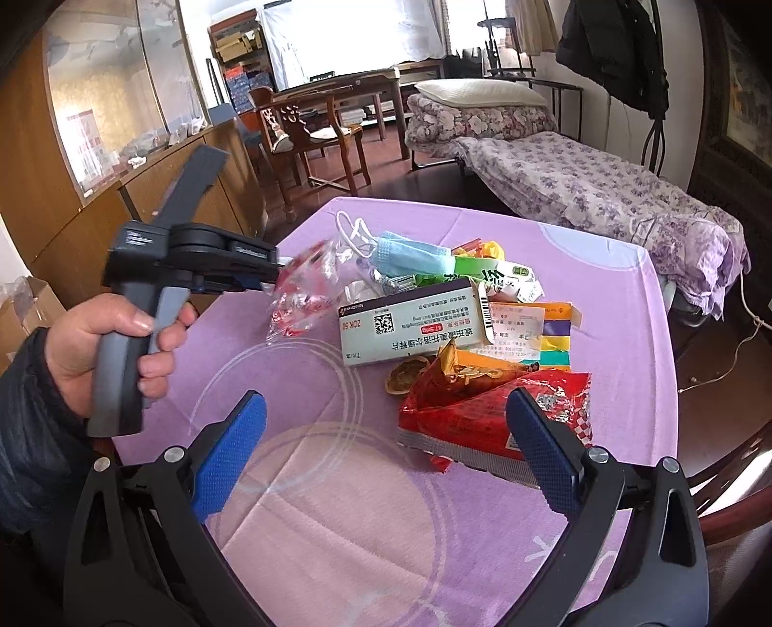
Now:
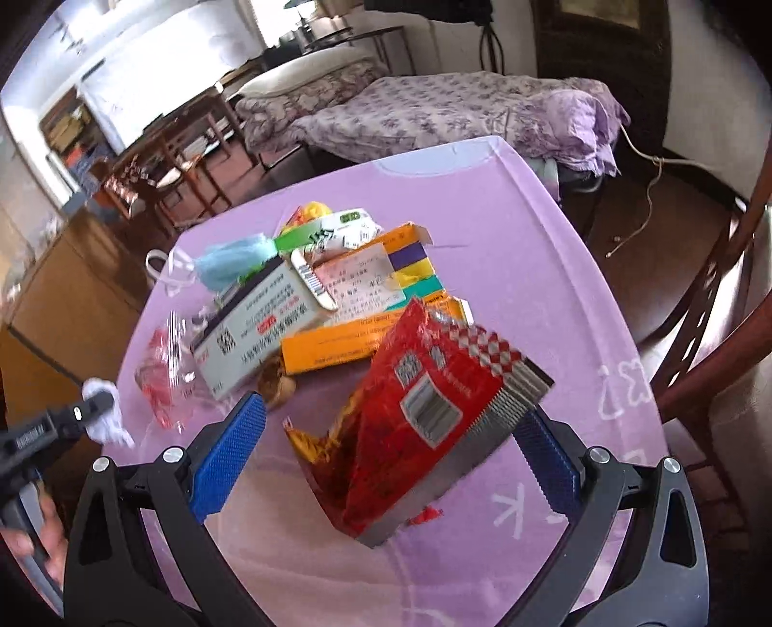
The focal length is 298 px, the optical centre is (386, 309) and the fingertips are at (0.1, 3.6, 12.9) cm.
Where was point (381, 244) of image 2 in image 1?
[543, 309]
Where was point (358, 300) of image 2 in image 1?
[505, 344]
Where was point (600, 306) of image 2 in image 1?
[666, 432]
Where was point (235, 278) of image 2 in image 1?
[411, 274]
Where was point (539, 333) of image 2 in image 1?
[620, 431]
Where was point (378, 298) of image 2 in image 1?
[520, 349]
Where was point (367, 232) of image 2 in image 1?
[535, 293]
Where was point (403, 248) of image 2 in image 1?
[557, 320]
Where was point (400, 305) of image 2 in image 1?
[532, 362]
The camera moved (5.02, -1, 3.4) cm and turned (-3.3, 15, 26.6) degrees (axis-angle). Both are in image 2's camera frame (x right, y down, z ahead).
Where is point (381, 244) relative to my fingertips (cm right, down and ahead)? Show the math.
Same point in image 1: (543, 309)
Lens distortion: too large to triangulate
Depth ≈ 17.9 cm
Right of the camera = (x - centre x) · depth / focal length = (381 - 386) · 17.9 / 298 = -0.3 cm
Down from the camera = (y - centre y) · depth / focal length = (244 - 309) · 17.9 / 298 = -3.9 cm
Offset = (right, down, depth) - fingertips = (-0.3, -3.9, 17.9) - (0.1, 3.6, 12.9) = (-0.4, -7.5, 5.0) cm
Between the fingers? no
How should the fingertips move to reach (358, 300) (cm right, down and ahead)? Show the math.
Same point in image 1: (505, 344)
Lens distortion: too large to triangulate
Depth ≈ 18.6 cm
Right of the camera = (x - centre x) · depth / focal length = (358 - 386) · 18.6 / 298 = -1.7 cm
Down from the camera = (y - centre y) · depth / focal length = (300 - 309) · 18.6 / 298 = -0.6 cm
Offset = (right, down, depth) - fingertips = (-1.7, -0.6, 18.6) - (0.1, 3.6, 12.9) = (-1.8, -4.2, 5.7) cm
Between the fingers? no
